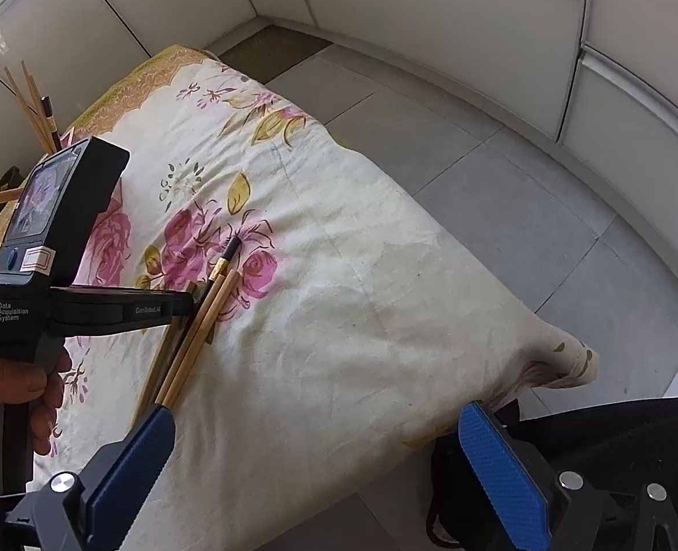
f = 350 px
Q1. Not the pixel distance, the real one: how far is pixel x=167, y=171 from pixel x=566, y=248?
(1) 16.7 inches (2) 11.5 inches (3) 24.4 inches
A1. 3

Q2. what depth is pixel x=237, y=504 at
(1) 7.6 inches (2) 71.2 inches (3) 33.7 inches (4) 16.0 inches
A2. 1

Q3. Is pixel x=345, y=453 at less than 10 inches from the camera?
(1) No (2) Yes
A3. 2

Q4. What's the camera depth reading for pixel x=62, y=233?
(1) 5.0 inches (2) 9.5 inches
A4. 1

Q5. How far does pixel x=444, y=203 lie from the point of view of this shot?
(1) 84.3 inches (2) 24.4 inches (3) 45.3 inches
A5. 2

